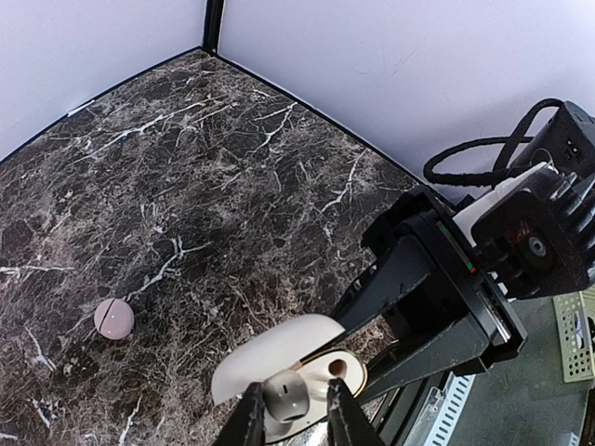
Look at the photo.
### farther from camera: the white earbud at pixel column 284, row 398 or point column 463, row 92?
Of the white earbud at pixel column 284, row 398 and point column 463, row 92, the one sitting further away is point column 463, row 92.

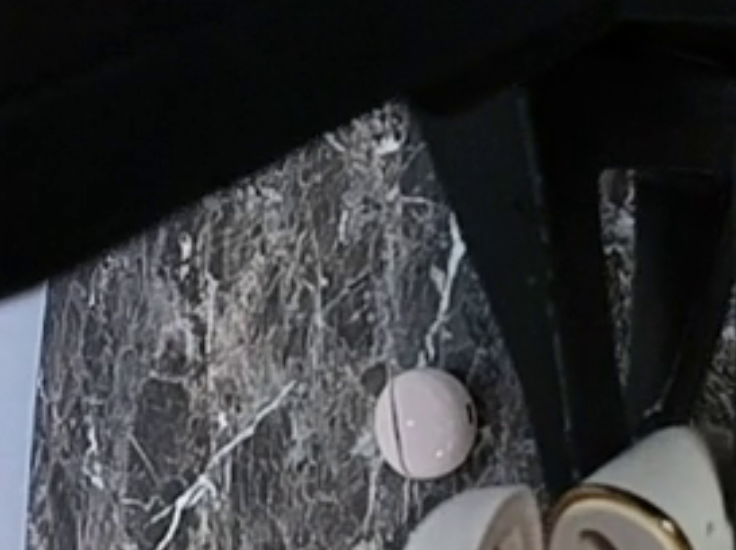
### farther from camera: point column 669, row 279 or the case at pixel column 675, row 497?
Of point column 669, row 279 and the case at pixel column 675, row 497, the one sitting further away is point column 669, row 279.

